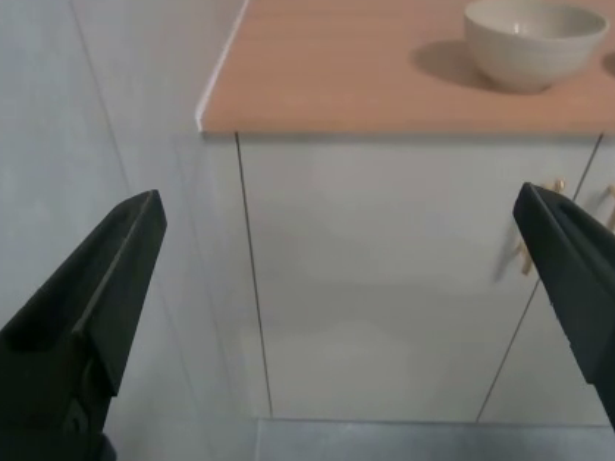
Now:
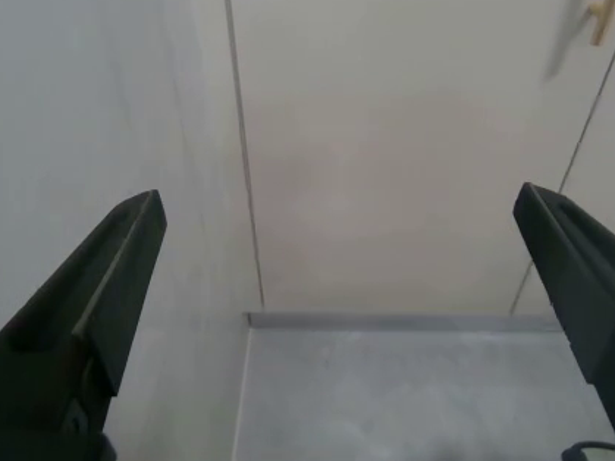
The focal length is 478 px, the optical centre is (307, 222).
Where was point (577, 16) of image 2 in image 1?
[511, 250]
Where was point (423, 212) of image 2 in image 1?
[400, 358]
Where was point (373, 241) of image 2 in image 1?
[361, 375]
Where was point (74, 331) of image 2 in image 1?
on the gripper
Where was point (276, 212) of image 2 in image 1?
[283, 358]
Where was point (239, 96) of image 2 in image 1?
[255, 294]
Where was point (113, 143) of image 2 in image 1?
[180, 429]
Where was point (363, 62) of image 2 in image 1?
[350, 276]
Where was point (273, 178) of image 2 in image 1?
[281, 339]
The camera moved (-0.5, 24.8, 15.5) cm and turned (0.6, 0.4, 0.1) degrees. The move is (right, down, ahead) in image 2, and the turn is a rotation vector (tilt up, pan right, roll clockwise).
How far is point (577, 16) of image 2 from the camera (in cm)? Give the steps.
In image 1: (511, 250)
Lens distortion: small
Corrected for the turn = (511, 250) rotated by (-0.6, -0.4, -0.1) degrees = (507, 255)
Shift in y = 255 - 16 = 239 px
Pixels from centre = 255 - 222 = 33 px
Depth = (focal length × move down - pixels from centre × move ahead) / shift = (478 × 24.8 - 33 × 15.5) / 239 = (11854.4 - 511.5) / 239 = 11342.9 / 239 = 47.5 cm
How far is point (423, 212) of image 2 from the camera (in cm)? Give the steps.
In image 1: (400, 358)
Lens distortion: small
Corrected for the turn = (400, 358) rotated by (-0.6, -0.4, -0.1) degrees = (397, 363)
Shift in y = 363 - 212 = 151 px
Pixels from centre = 363 - 222 = 141 px
Depth = (focal length × move down - pixels from centre × move ahead) / shift = (478 × 24.8 - 141 × 15.5) / 151 = (11854.4 - 2185.5) / 151 = 9668.9 / 151 = 64.0 cm
